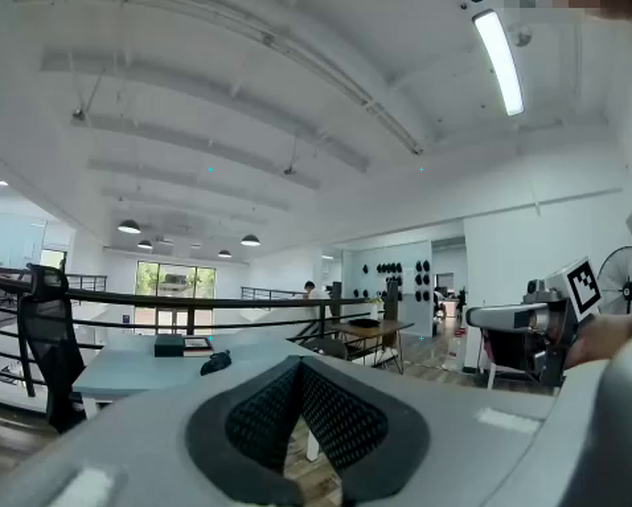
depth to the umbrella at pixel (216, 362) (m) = 0.75
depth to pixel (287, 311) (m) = 3.58
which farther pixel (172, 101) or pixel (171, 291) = pixel (171, 291)
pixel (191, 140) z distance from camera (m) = 3.12
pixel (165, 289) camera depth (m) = 5.22
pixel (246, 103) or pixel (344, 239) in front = pixel (246, 103)
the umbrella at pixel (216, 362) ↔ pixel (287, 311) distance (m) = 2.89
